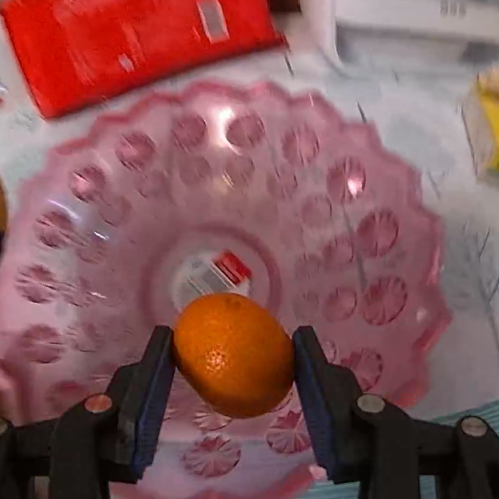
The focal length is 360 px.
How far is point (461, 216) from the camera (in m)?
0.248
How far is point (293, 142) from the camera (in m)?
0.236
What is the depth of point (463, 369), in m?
0.192
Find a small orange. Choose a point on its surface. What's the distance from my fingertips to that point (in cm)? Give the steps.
Where the fingertips would meet: pixel (236, 340), depth ~ 12.9 cm
Small orange: pixel (233, 352), depth ~ 10.1 cm
Ahead = object depth - fingertip depth = 10.1 - 12.9 = -2.8 cm
Right of the fingertips ~ -0.1 cm
Down from the fingertips ~ -0.4 cm
Total distance = sqrt(ahead**2 + right**2 + down**2) = sqrt((-2.8)**2 + (-0.1)**2 + (-0.4)**2) = 2.8 cm
